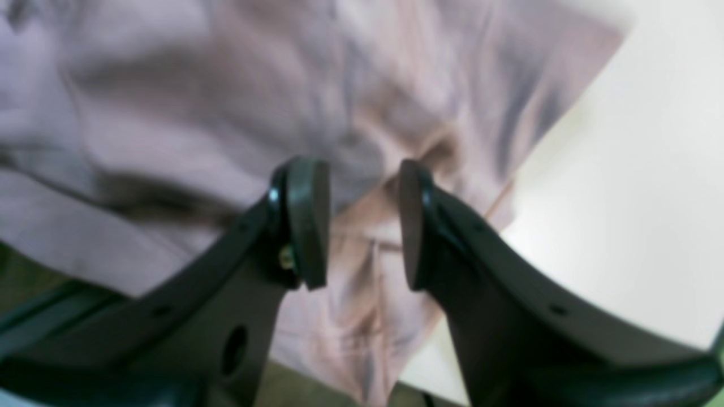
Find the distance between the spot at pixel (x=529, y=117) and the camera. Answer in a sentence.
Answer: It's about 15.7cm away.
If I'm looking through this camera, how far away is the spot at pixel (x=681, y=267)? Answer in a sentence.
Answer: I'd say 17.9cm.
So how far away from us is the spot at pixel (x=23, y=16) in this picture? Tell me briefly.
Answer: Close to 14.1cm.
